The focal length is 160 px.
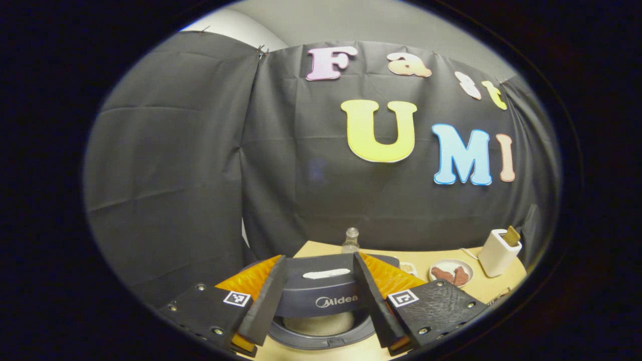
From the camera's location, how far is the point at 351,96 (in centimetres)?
60.9

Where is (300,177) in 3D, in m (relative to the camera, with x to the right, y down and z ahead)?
(-0.091, -0.020, 0.690)

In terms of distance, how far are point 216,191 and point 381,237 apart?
79.6 cm

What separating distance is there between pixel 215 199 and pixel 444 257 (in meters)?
1.09

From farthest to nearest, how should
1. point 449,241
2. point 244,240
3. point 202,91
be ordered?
point 244,240 → point 449,241 → point 202,91

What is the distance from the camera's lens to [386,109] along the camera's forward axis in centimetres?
58.9

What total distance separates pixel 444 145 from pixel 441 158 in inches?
2.79

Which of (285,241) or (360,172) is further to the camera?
(285,241)

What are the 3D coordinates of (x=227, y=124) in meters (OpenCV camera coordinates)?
(-0.454, -0.315, 0.634)

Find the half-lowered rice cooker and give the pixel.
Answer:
(321,296)

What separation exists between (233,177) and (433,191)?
923mm

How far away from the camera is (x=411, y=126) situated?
56.0 centimetres

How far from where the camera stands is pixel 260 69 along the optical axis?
2.240ft

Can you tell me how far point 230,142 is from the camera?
666 mm

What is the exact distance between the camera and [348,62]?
593 mm

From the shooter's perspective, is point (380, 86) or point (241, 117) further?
point (241, 117)

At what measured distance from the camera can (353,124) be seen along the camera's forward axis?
0.62 meters

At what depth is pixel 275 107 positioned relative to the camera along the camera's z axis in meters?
0.70
